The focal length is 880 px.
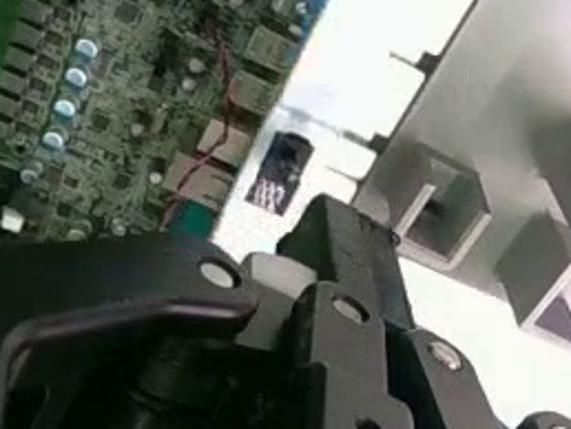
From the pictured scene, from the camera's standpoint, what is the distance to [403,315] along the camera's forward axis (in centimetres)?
13.2

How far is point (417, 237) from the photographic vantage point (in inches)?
13.94

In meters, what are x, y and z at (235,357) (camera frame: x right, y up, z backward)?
(-0.006, -0.018, -0.107)

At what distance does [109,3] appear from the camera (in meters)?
0.336

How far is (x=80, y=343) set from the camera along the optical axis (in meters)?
0.092

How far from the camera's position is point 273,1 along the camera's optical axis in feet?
1.057

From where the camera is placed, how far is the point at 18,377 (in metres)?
0.087

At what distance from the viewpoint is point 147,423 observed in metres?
0.106

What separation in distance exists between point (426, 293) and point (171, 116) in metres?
0.146

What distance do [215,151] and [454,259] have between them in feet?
0.344

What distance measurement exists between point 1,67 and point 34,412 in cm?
28.0

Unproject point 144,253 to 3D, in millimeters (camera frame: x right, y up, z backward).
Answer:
(-17, -5, -109)

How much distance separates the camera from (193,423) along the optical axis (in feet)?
0.357

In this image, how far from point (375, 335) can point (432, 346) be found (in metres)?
0.012

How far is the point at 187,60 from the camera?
344 millimetres

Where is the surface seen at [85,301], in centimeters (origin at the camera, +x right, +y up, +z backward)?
(-2.2, -1.0, -9.4)

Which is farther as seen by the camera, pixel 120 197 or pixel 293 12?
pixel 120 197

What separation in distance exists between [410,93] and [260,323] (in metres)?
0.265

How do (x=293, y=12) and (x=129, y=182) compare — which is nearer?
(x=293, y=12)

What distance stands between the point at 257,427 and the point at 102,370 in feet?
0.066
